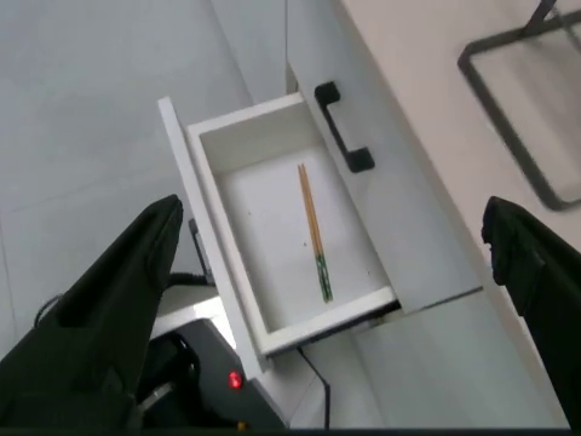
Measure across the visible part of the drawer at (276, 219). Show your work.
Physical span ≈ 32.9 cm
Edge pixels: (235, 112), (320, 334)
Span in pixels = √((320 - 235)² + (334 - 112)²) = 238 px
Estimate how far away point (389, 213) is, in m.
0.383
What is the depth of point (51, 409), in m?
0.060
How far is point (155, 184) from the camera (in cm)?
106.6
